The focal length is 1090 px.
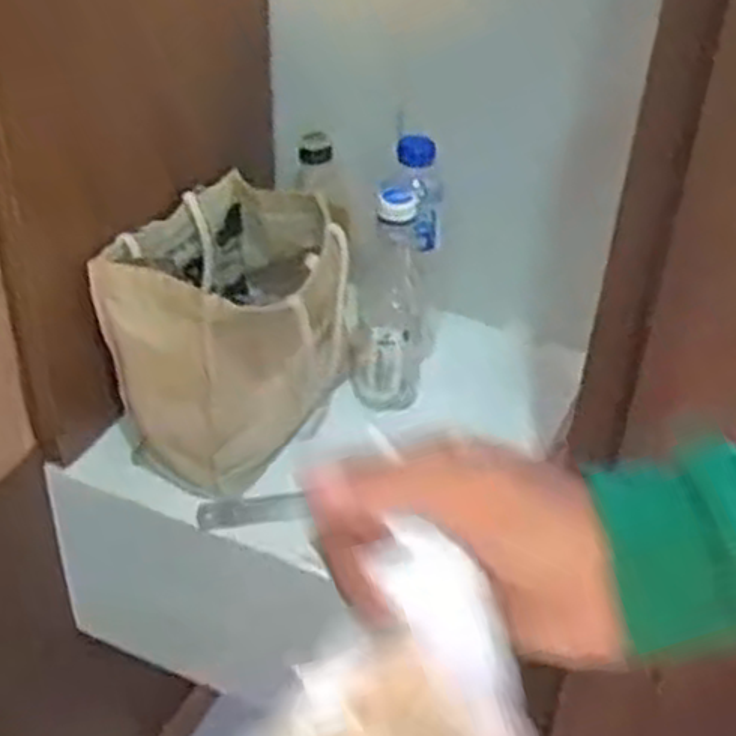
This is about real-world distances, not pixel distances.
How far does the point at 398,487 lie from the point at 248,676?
25.44 inches

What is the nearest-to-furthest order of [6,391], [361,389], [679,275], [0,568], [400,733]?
[400,733] → [679,275] → [6,391] → [361,389] → [0,568]

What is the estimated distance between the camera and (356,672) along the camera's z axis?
379 mm

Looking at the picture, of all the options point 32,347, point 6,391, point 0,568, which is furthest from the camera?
point 0,568

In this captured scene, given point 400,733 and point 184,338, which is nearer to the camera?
point 400,733

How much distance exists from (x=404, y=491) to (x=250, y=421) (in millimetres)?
483

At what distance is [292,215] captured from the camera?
84.9 cm

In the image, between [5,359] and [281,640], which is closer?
[5,359]

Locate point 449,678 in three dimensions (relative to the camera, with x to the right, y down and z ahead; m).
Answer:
(0.024, 0.091, 0.325)

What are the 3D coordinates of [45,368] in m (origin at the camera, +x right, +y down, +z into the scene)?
(-0.253, 0.000, 0.858)

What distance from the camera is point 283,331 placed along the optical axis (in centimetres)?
82.7

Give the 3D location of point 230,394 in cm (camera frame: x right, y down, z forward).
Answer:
(-10.2, 1.9, 81.1)

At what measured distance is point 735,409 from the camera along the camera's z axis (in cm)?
68.5

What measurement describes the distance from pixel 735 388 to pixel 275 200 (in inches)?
14.54

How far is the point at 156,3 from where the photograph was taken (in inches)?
37.37

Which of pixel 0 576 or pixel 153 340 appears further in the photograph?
pixel 0 576

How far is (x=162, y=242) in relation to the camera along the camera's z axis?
836mm

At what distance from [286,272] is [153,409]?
197 millimetres

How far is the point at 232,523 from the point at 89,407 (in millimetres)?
190

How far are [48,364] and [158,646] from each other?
28.0 centimetres

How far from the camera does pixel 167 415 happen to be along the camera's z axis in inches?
31.75

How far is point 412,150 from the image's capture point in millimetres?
867

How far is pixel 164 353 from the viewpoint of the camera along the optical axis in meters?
0.782
